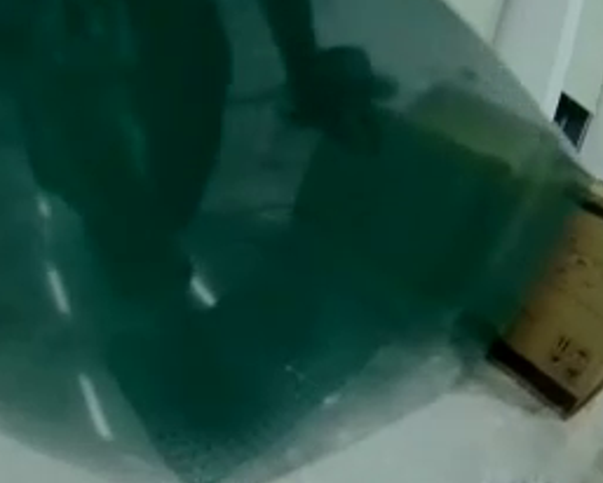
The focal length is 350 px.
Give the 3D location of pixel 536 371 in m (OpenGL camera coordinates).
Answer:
(0.608, -0.308, -0.768)

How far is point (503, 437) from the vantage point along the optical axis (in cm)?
60.2

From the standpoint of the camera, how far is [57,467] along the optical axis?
15.24 inches

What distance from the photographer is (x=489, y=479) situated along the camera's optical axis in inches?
19.43

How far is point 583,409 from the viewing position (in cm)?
73.7

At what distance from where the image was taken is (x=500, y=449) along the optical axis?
0.569 meters

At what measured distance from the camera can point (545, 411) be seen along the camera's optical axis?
70.7 centimetres

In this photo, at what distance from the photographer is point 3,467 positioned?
1.177ft

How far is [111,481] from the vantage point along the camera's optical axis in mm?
389

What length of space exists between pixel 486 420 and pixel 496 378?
19.9 cm

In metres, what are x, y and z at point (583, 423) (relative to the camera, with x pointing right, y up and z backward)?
(0.728, -0.423, -0.680)

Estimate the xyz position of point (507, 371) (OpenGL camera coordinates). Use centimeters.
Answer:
(56.8, -33.2, -83.7)

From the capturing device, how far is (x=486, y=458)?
54.3cm
